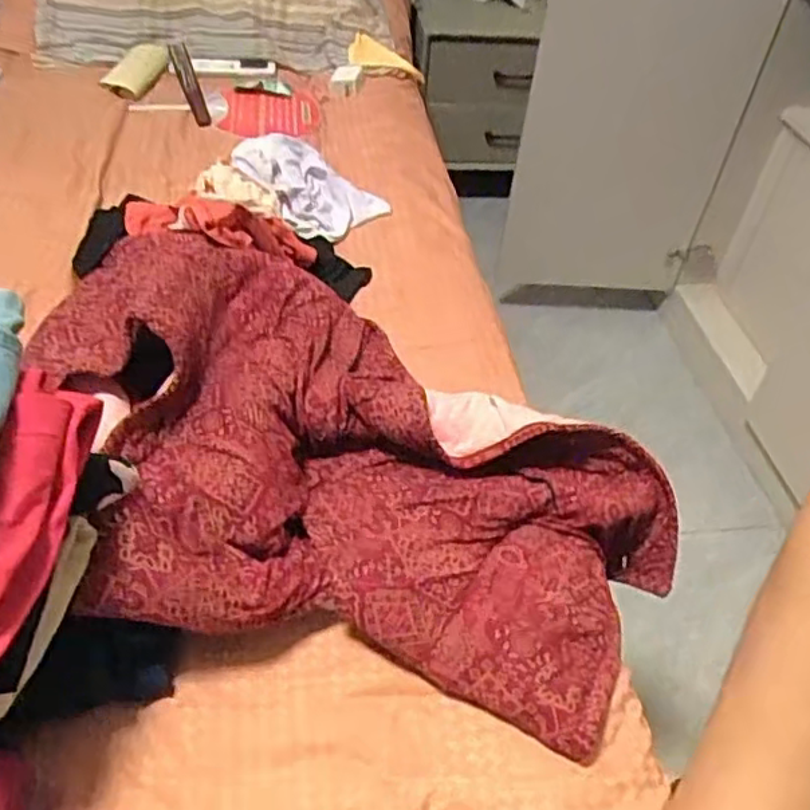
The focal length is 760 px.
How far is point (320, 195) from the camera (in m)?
1.077
